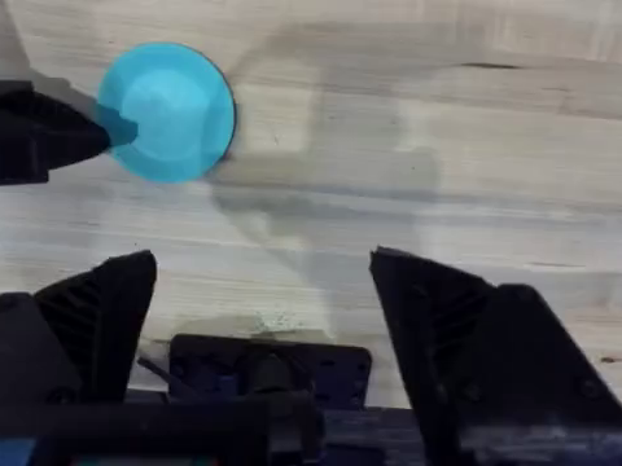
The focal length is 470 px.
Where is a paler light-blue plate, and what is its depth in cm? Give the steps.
Location: (166, 89)
Endpoints: (166, 43), (166, 181)
Apparent size = 181 - 43 = 138 px
Actual size ≈ 11.3 cm
Distance = focal length * actual size / apparent size = 470 * 11.3 / 138 = 38.5 cm
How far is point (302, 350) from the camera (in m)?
0.467
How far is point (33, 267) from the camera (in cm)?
44.4
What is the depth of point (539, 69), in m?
0.395
